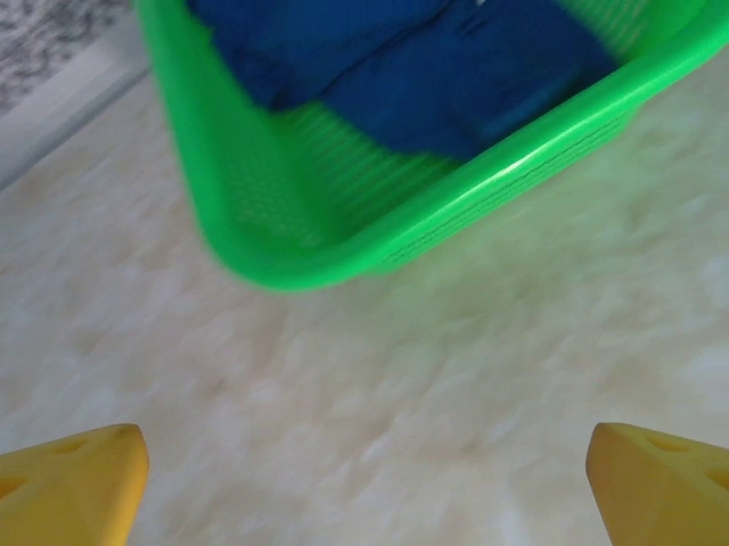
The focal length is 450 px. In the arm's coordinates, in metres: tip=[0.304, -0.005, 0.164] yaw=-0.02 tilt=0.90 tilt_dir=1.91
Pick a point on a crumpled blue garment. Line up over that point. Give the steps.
Crumpled blue garment: at (456, 80)
Going straight down, the gripper lands at: (489, 450)
Error right in the image: about 0.007 m, after correcting for the viewing angle (in raw pixels, the point is left of the landing spot)
Error up in the image: about 0.215 m
Image right, in the arm's axes = (cos(yaw), sin(yaw)) = (cos(-0.02), sin(-0.02)) = (1.000, -0.020)
Image up, in the arm's axes = (-sin(yaw), cos(yaw)) = (0.020, 1.000)
Move = error right * image right + error up * image up = 0.007 * (1.000, -0.020) + 0.215 * (0.020, 1.000) = (0.011, 0.215) m
New position = tip + move = (0.304, -0.005) + (0.011, 0.215) = (0.315, 0.210) m
Length of the move = sqrt(0.011^2 + 0.215^2) = 0.215 m
Lined up before moving (within 0.02 m)? 0.215 >= 0.02, so no
